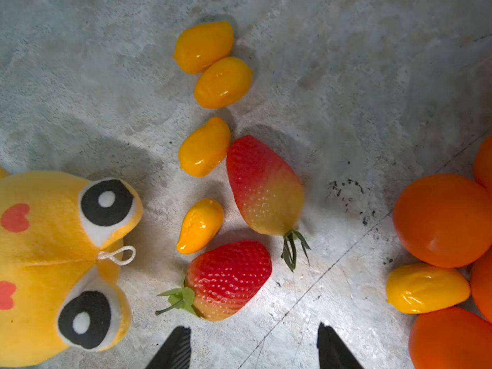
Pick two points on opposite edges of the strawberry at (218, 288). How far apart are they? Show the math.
Real size ≈ 4.0 cm
Endpoints: (192, 262), (239, 309)
Size in the image = √((239 − 192)² + (309 − 262)²) = 66 px
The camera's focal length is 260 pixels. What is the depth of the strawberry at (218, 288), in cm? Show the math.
Depth = focal length × real size ÷ size in the image = 260 × 4.0 ÷ 66 = 15.8 cm
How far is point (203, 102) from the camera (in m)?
0.16
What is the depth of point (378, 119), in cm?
15.1
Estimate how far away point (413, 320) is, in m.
0.15
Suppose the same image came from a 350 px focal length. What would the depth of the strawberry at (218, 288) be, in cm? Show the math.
Depth = focal length × real size ÷ size in the image = 350 × 4.0 ÷ 66 = 21.2 cm
